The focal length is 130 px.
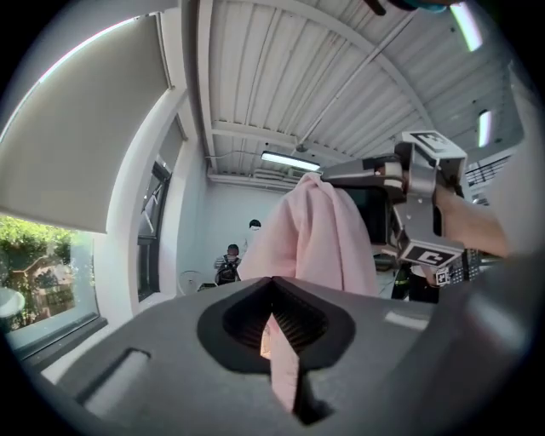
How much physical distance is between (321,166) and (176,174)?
3.006 meters

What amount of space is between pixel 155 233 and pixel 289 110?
2.425 meters

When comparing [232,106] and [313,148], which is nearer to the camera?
[232,106]

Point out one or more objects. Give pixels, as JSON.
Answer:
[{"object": "cloth", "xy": [324, 239]}]

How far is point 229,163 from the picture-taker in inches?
113.26

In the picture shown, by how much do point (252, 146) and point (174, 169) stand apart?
146.6 cm

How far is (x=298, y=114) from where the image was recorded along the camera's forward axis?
1.615 metres

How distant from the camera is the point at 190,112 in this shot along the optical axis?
1.150 metres

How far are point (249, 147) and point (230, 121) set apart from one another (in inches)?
27.73

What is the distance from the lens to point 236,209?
10.371 feet

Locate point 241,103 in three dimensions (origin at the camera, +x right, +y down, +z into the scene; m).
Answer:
(-0.440, -1.531, 1.422)

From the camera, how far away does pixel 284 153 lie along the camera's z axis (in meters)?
2.563

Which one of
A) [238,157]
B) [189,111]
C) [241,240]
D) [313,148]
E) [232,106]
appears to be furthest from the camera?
[241,240]

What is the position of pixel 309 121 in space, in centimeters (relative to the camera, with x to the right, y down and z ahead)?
(56.8, -146.3, 172.5)

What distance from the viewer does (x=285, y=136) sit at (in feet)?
6.587

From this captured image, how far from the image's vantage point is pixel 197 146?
1.701 meters

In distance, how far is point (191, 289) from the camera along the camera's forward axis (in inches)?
68.48

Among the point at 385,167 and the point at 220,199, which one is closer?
the point at 385,167
